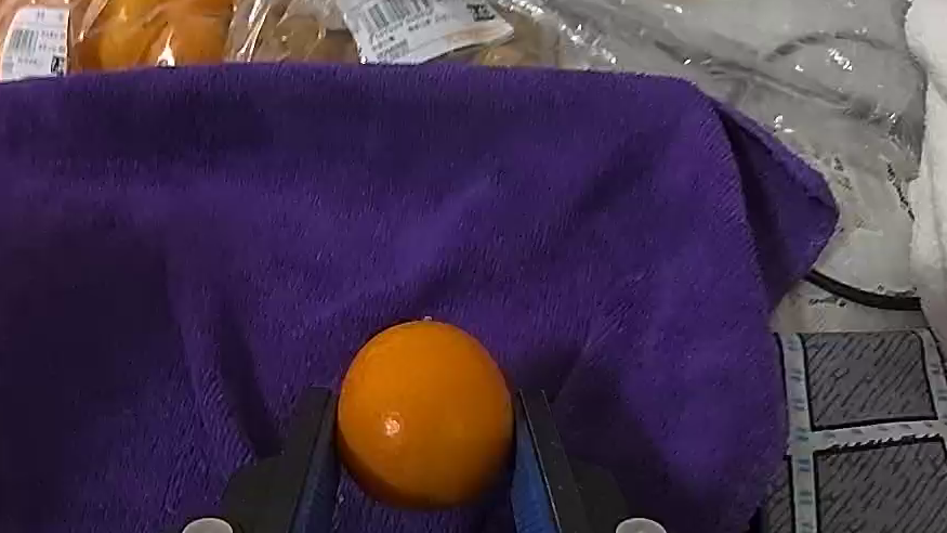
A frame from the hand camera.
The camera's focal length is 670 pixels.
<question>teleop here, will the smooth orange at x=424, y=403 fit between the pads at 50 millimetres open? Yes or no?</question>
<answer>yes</answer>
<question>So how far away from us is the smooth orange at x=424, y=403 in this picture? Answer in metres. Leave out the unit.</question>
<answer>0.101</answer>
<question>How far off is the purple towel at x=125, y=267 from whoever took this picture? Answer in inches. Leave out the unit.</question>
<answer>7.4</answer>
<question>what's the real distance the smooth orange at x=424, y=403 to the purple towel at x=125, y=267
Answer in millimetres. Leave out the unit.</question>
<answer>127</answer>
